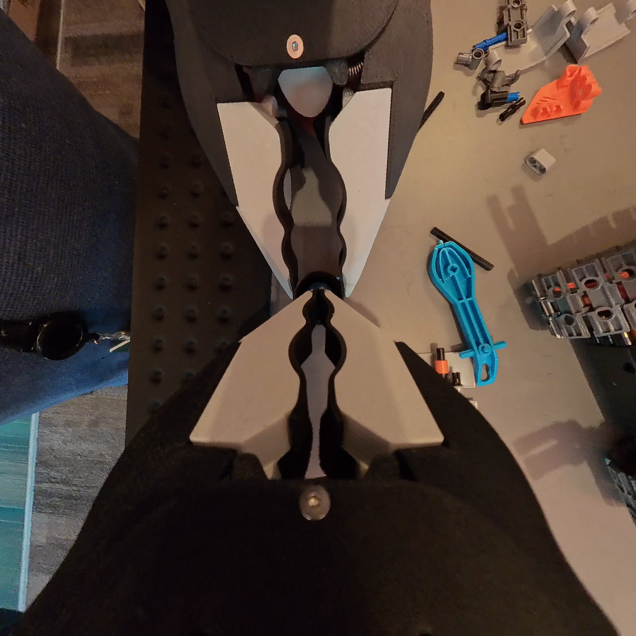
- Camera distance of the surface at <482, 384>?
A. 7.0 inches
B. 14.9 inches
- A
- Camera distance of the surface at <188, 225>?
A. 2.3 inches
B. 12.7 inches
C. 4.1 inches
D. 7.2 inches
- D
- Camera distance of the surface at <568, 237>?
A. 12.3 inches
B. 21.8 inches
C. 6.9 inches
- C
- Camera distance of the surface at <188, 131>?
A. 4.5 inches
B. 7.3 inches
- B
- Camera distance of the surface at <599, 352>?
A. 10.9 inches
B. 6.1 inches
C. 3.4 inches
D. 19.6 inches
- B
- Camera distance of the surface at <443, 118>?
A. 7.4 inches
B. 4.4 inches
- A
